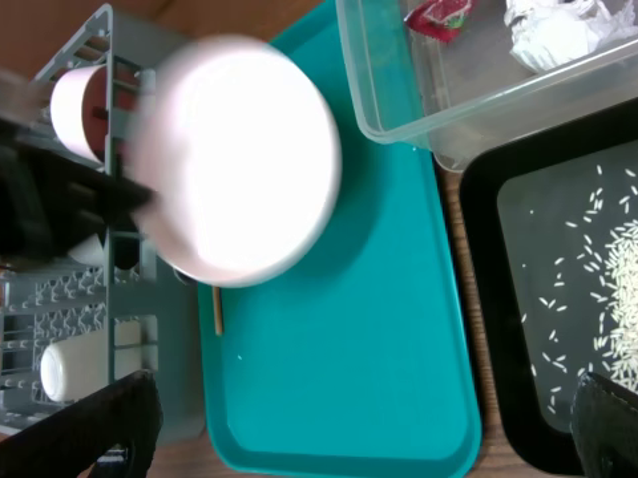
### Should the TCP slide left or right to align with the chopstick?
left

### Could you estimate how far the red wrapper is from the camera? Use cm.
around 30.2 centimetres

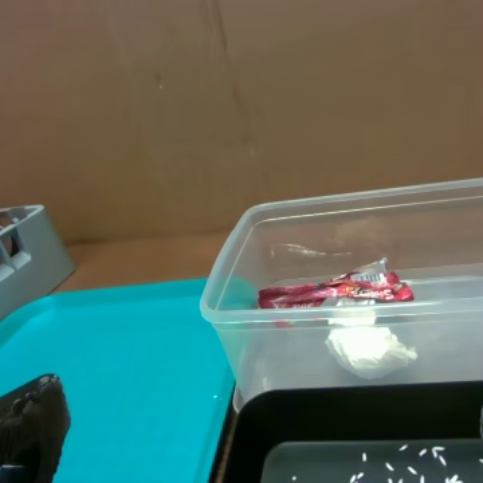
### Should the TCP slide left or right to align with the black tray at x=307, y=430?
right

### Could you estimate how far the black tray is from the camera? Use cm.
around 29.5 centimetres

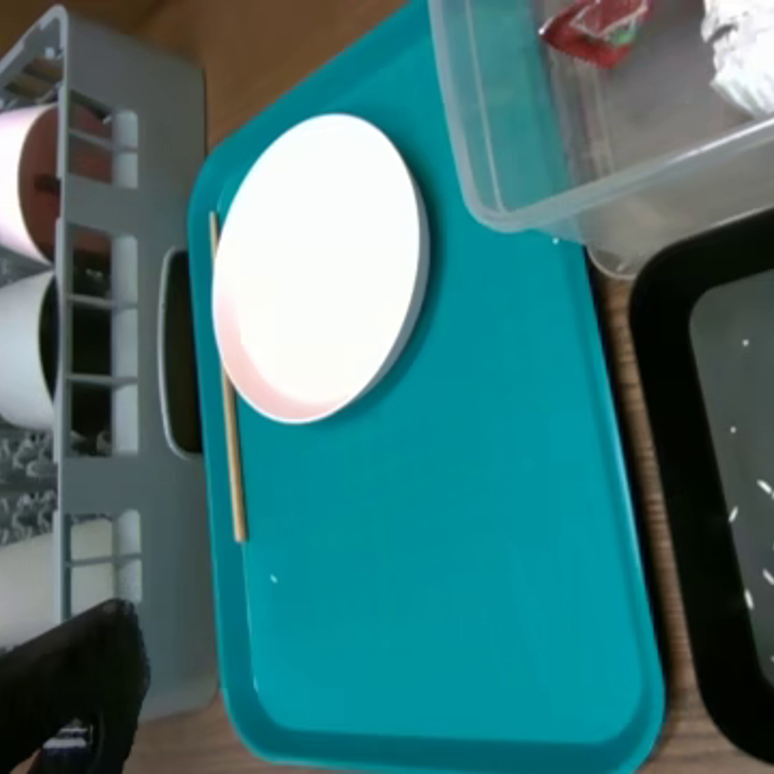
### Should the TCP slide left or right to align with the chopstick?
left

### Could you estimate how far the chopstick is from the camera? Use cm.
around 48.3 centimetres

